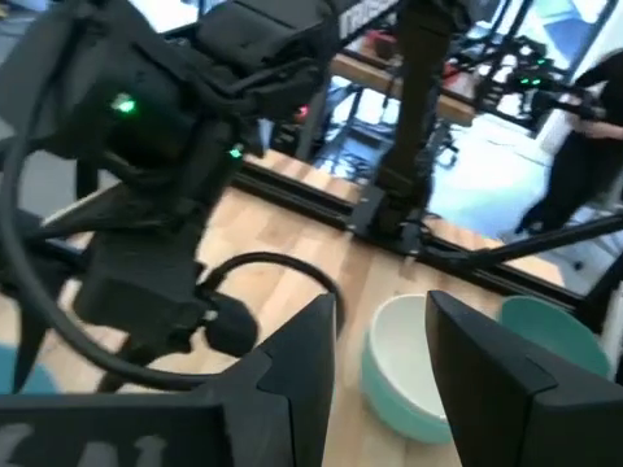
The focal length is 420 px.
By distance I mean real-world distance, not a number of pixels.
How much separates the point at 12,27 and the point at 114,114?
422.2 centimetres

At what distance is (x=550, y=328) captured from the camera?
0.555 m

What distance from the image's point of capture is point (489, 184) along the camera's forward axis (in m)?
3.471

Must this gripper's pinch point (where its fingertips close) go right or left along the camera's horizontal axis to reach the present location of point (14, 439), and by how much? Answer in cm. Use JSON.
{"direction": "left", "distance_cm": 4.3}

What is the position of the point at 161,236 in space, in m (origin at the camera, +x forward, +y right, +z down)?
(0.244, -0.084, 0.002)

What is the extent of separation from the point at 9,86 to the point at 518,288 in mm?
697

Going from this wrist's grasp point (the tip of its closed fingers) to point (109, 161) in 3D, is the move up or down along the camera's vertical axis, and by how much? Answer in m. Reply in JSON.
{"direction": "up", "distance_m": 0.057}

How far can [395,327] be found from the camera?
45.6 centimetres

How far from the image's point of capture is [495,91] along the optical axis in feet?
6.738

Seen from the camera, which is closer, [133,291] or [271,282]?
[133,291]

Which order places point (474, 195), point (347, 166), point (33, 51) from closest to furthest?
1. point (33, 51)
2. point (347, 166)
3. point (474, 195)

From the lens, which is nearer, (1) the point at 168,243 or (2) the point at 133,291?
(2) the point at 133,291

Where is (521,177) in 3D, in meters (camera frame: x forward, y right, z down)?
(3.658, 1.889, -0.509)

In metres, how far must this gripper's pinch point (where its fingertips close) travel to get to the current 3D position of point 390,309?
0.344

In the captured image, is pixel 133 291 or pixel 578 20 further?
pixel 578 20

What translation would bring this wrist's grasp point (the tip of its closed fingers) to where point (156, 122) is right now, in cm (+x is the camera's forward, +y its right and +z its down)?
(11.1, -9.6, -7.7)

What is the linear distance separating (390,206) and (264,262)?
0.222 meters

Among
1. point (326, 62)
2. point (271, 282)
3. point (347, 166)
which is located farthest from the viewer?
point (347, 166)

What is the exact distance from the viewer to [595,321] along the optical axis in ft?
2.117

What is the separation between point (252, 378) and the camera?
63 mm

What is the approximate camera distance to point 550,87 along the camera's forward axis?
183.7 cm

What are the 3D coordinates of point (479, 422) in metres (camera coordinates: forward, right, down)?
(0.072, 0.030, 0.034)

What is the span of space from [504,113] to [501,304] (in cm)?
181.5

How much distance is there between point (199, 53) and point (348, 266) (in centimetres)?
43.3

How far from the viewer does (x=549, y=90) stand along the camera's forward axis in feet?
6.047

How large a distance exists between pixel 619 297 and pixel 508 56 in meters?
1.816

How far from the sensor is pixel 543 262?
2.611 feet
